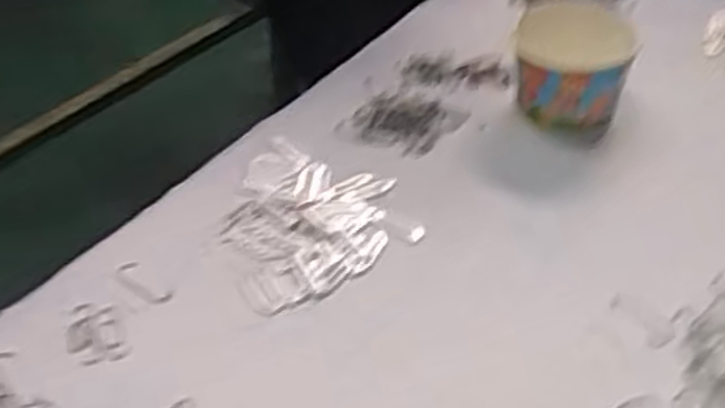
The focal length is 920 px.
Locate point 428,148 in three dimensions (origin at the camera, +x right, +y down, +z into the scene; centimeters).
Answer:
(5.2, -4.4, 71.8)

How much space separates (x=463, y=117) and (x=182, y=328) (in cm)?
28.6

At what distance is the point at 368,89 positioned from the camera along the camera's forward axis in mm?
765

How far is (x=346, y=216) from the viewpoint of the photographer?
0.66 m

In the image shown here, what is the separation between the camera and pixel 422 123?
0.73 metres

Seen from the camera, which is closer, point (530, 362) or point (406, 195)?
point (530, 362)

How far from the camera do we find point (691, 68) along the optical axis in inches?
31.10

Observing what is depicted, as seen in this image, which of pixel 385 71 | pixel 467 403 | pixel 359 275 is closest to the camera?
pixel 467 403

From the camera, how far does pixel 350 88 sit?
76.7 centimetres

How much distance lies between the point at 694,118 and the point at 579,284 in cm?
21.7

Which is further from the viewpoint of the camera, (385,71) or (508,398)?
(385,71)

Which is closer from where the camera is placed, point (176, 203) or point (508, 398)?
point (508, 398)

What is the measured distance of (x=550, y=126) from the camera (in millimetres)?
715

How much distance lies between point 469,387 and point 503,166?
0.655 ft

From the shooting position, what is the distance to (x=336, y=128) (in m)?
0.73

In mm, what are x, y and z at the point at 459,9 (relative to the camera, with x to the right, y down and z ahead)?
(91, -181, 852)

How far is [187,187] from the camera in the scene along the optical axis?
2.290ft

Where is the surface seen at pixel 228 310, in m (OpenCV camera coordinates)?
(-0.089, 0.071, 0.613)

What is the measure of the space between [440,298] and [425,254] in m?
0.04

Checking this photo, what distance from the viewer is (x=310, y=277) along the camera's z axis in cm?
62.7

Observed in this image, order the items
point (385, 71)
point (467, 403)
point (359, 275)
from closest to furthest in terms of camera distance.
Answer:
1. point (467, 403)
2. point (359, 275)
3. point (385, 71)

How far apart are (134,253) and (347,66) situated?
10.17 inches

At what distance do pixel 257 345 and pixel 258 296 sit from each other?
0.130 ft
